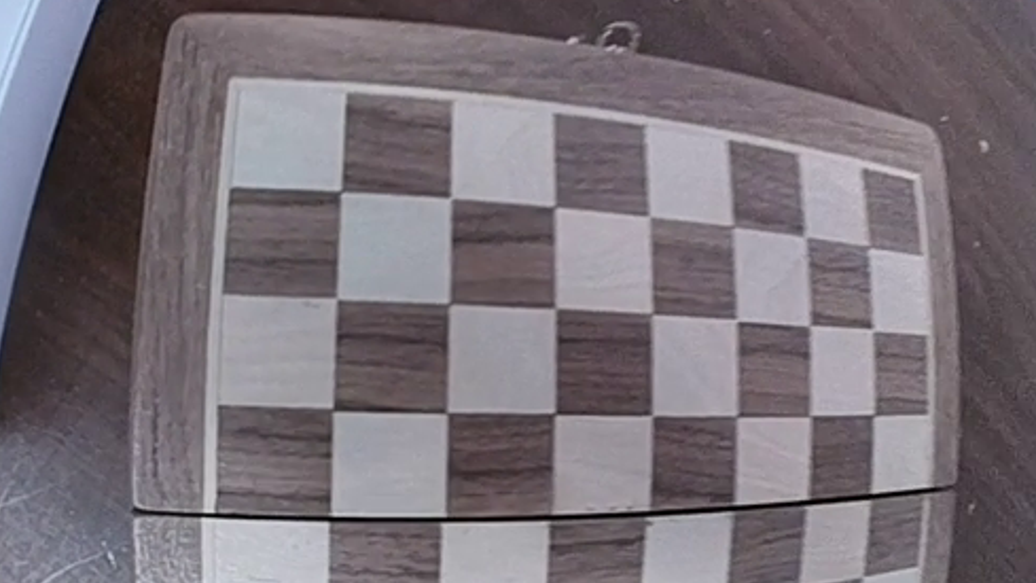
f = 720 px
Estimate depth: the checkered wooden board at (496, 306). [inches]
8

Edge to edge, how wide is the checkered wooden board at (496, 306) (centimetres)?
12

